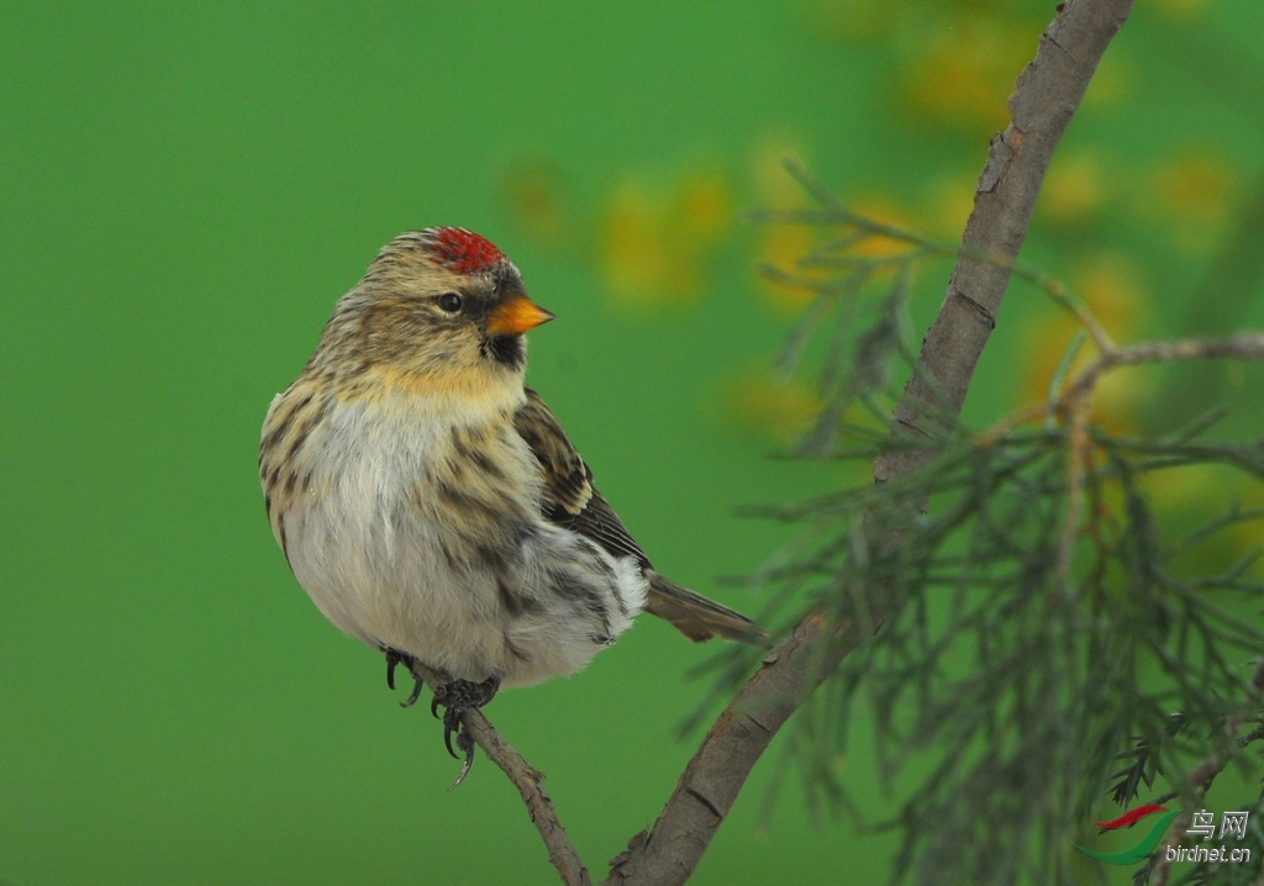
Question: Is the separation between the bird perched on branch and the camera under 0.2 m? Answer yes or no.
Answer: no

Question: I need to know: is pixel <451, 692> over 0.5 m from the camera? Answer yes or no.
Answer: no

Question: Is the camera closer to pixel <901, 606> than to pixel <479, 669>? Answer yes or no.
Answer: yes

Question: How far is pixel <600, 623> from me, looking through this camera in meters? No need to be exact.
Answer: 0.28 m.

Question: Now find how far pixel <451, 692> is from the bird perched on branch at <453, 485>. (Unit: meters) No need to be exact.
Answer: About 0.03 m apart.

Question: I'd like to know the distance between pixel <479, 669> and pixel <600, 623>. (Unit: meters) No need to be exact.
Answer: About 0.02 m apart.

